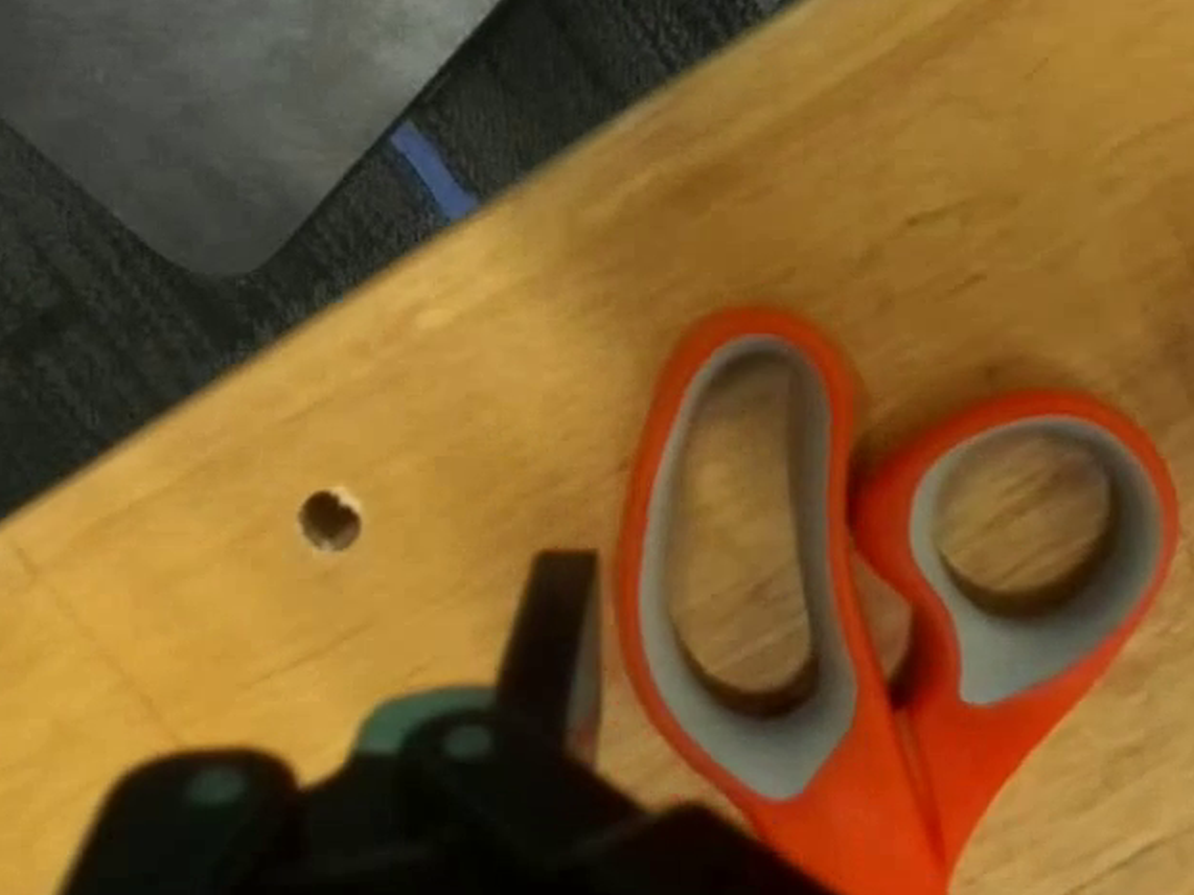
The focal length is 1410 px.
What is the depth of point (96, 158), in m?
0.327
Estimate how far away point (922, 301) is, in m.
0.203
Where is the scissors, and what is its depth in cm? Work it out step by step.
Position in the image: (859, 777)
Endpoints: (647, 424), (1064, 713)
Apparent size = sqrt((1064 - 647)^2 + (713 - 424)^2) = 507 px
True size ≈ 7.6 cm
Depth = focal length * true size / apparent size = 1410 * 7.6 / 507 = 21.1 cm
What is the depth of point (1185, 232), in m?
0.203
